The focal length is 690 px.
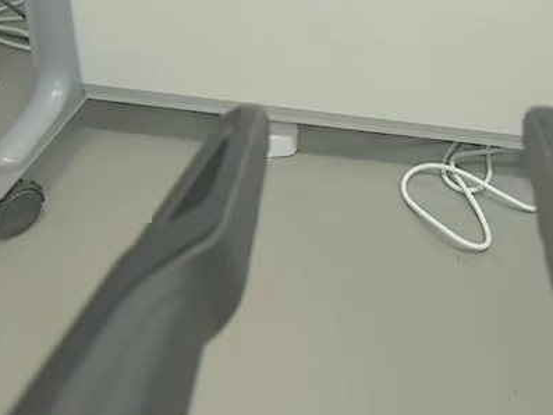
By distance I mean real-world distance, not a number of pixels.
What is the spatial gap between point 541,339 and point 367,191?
27.6 centimetres

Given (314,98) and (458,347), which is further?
(314,98)

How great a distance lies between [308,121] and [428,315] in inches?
11.18

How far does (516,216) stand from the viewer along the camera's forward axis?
81.7 centimetres

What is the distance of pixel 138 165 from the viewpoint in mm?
889

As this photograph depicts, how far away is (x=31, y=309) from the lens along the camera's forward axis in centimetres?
72.9

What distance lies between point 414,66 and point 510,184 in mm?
217

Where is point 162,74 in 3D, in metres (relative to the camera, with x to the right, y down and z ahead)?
(-0.137, -0.162, 0.853)

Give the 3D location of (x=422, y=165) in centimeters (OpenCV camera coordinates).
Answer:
(19.2, -5.4, 89.2)

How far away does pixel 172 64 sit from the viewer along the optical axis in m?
0.841

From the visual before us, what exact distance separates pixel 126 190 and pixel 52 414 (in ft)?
2.627

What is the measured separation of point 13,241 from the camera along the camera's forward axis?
2.599 feet

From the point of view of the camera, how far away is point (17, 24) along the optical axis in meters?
1.171

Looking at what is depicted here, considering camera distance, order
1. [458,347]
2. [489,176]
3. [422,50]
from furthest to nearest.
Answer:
[489,176], [422,50], [458,347]

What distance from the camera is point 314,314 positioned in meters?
0.719

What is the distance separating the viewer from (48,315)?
72.2cm

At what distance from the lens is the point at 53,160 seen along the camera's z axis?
0.891 metres

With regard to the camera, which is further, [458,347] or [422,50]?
[422,50]

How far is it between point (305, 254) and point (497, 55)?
1.029 feet

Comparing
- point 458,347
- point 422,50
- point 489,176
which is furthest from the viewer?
point 489,176

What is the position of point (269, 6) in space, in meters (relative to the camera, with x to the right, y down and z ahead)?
(-0.010, -0.227, 0.763)

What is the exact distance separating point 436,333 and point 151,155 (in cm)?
42.2

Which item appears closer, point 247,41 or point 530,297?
point 530,297
